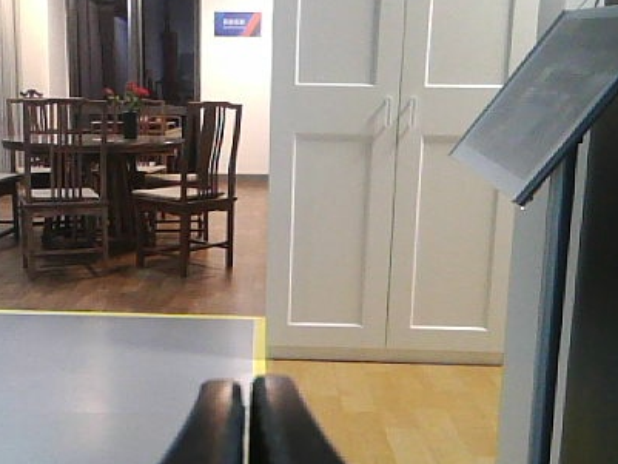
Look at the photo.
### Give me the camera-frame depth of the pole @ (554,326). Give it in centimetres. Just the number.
83.7

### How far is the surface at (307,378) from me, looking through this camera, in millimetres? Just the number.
2770

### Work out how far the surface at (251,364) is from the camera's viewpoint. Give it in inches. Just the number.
113.0

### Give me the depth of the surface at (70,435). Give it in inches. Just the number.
88.3

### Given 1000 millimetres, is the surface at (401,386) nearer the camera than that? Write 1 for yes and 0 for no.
0

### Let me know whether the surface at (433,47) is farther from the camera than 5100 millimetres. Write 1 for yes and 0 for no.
0

